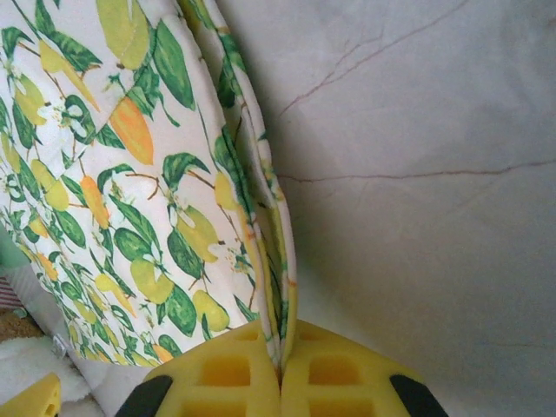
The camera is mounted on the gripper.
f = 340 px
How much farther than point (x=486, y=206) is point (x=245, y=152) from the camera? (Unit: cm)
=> 2.2 centimetres
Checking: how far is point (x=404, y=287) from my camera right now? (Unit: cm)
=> 6.9 centimetres
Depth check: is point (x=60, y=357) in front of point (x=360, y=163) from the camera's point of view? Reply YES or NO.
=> NO
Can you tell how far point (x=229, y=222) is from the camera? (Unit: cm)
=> 9.7 centimetres
